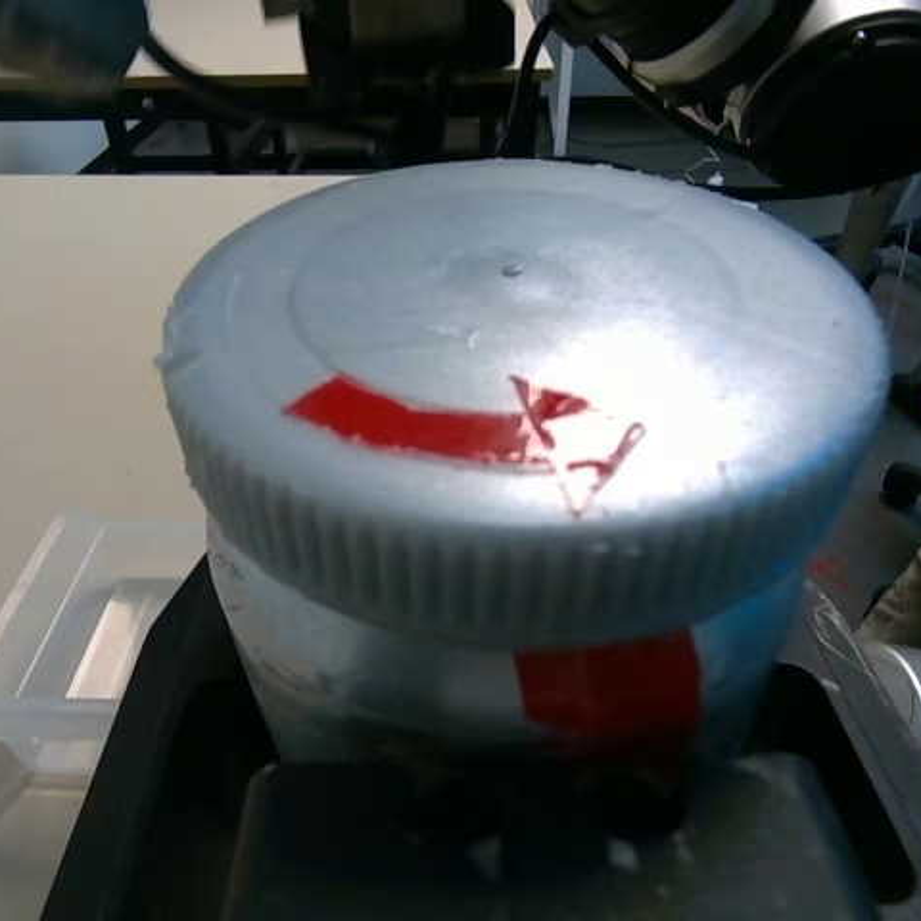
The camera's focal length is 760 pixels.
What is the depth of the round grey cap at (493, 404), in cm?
6.2
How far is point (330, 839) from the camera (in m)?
0.061
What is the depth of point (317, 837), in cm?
6.1
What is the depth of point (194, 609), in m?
0.090
